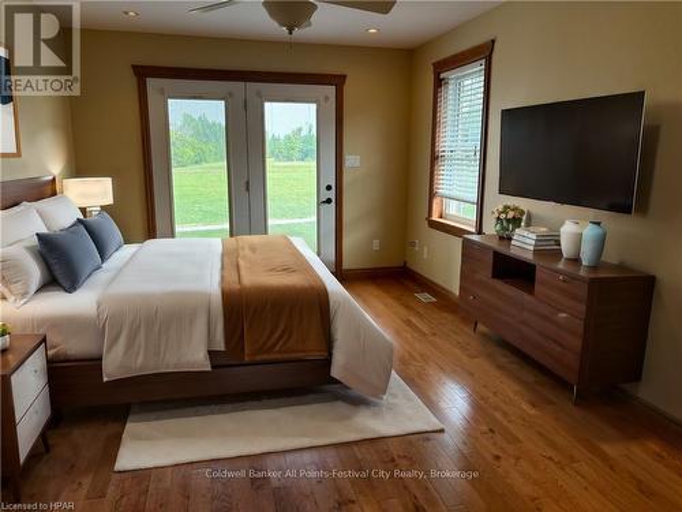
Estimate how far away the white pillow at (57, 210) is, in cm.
335.9
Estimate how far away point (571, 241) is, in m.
2.927
